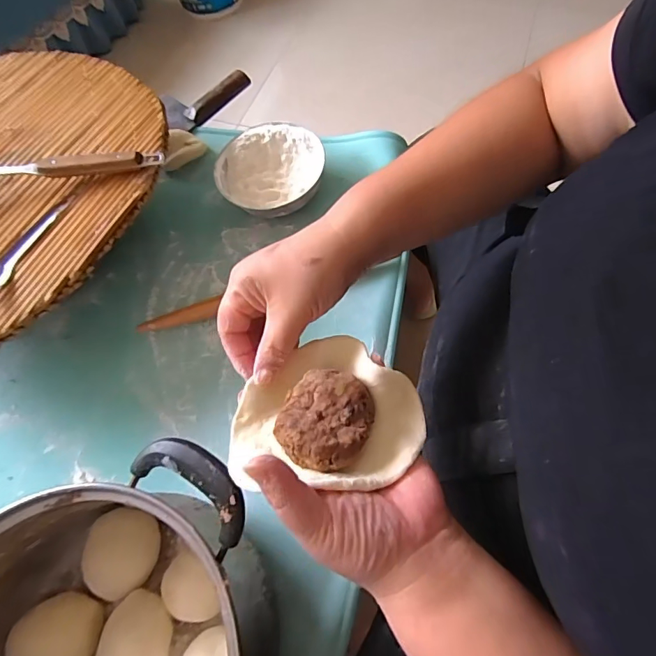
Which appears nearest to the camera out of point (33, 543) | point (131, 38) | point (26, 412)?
point (33, 543)

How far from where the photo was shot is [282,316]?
0.28 metres

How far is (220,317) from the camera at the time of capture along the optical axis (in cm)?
29.4

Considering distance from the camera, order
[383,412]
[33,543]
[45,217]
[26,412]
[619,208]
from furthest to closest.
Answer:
[26,412] > [45,217] > [33,543] > [383,412] > [619,208]

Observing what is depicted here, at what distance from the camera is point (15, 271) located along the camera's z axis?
0.47 meters

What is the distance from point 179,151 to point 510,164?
516mm

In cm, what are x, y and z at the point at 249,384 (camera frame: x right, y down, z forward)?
(-4.8, 3.2, 29.9)

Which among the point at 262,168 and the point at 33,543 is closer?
the point at 33,543

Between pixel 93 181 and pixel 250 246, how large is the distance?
0.19 m

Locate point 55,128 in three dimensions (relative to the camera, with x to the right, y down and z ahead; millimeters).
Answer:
(-333, -252, 550)

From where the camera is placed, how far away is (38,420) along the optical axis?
1.847 feet

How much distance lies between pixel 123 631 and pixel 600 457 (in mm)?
430

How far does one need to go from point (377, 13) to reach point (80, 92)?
151.5cm

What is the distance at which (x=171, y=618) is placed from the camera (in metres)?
0.46

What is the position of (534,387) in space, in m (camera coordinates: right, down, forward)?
(0.106, 0.029, 0.219)

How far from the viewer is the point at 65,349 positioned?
592mm

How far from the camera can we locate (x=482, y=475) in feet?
0.98

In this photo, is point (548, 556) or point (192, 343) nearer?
point (548, 556)

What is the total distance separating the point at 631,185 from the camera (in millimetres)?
184

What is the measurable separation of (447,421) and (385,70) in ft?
5.88

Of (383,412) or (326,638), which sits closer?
(383,412)

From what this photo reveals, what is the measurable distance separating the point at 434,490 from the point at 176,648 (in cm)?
33.9

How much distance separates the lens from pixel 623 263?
179 mm
